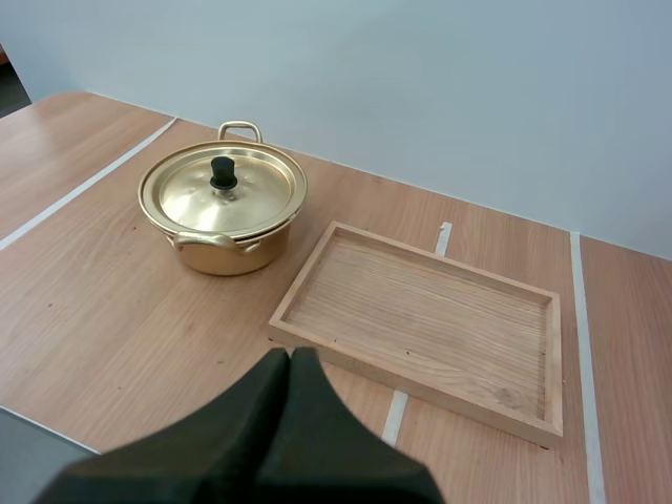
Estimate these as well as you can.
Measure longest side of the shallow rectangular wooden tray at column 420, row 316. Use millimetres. 259
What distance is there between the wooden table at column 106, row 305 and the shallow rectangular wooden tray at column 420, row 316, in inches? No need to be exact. 12
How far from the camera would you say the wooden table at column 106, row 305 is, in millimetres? 395
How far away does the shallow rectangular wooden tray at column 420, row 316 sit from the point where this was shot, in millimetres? 410
